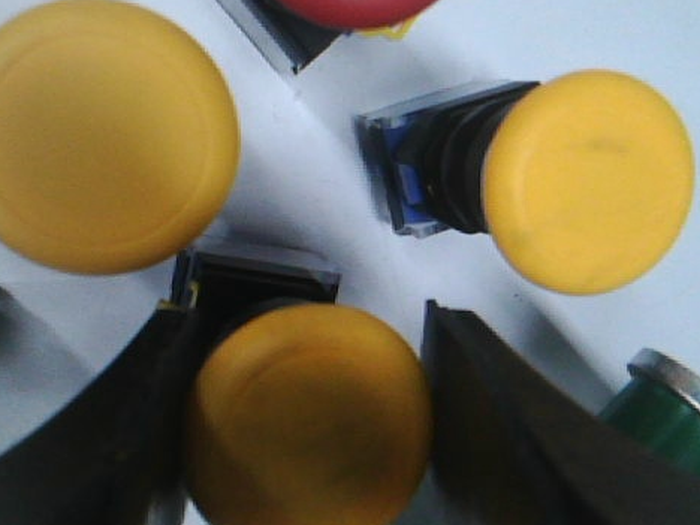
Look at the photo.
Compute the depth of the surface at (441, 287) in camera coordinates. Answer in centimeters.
20.1 centimeters.
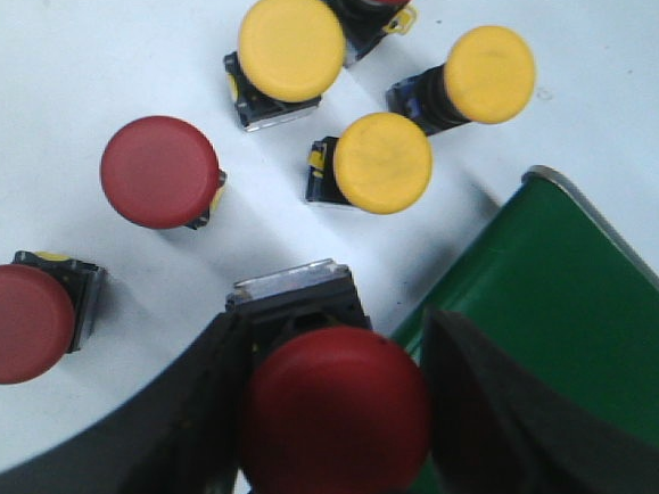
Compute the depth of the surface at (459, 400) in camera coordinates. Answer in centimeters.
10.0 centimeters.
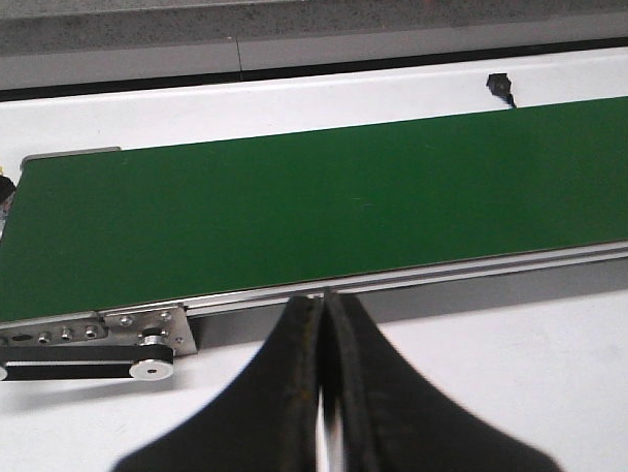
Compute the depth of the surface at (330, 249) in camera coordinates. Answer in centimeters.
35.3 centimeters.
